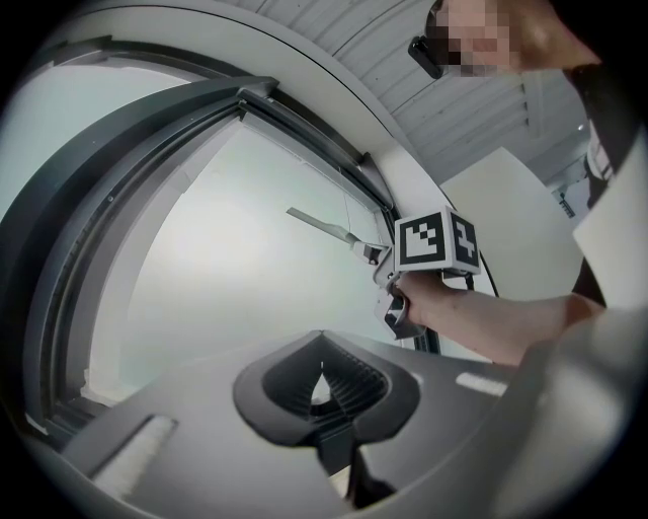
Depth reading at the spot at pixel (409,204)? Tell me briefly.
It's about 0.73 m away.
Depth reading at the spot at pixel (356,317)? Tell me briefly.
It's about 0.38 m away.
Depth reading at the spot at pixel (374,135)? Tell me briefly.
It's about 0.98 m away.
Depth reading at the spot at pixel (269,299)? Tell me briefly.
It's about 0.25 m away.
